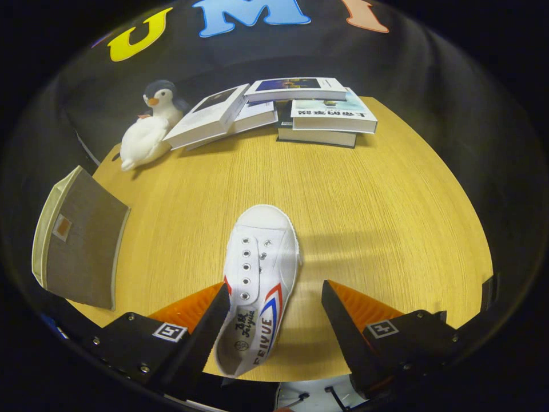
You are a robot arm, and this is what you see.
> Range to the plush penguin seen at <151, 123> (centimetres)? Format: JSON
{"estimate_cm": 37.3}
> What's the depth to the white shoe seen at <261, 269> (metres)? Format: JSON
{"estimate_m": 0.186}
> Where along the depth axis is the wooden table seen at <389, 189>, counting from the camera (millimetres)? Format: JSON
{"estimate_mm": 278}
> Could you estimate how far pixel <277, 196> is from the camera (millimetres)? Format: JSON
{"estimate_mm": 302}
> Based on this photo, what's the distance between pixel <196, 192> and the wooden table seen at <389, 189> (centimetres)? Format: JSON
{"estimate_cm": 34.8}
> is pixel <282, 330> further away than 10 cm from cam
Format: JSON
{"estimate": true}
